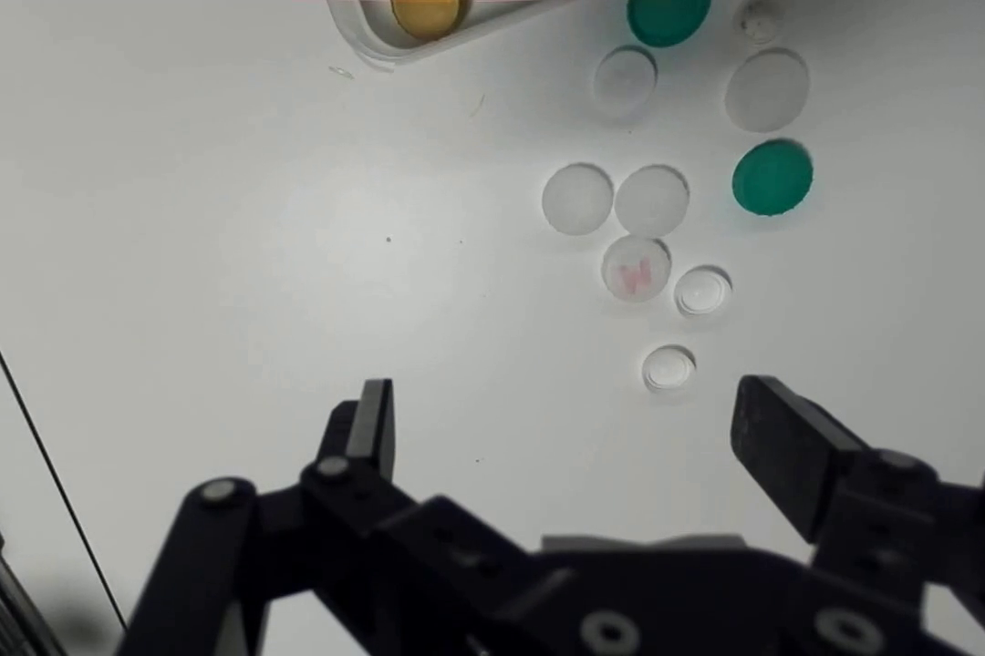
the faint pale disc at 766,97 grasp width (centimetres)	4.1
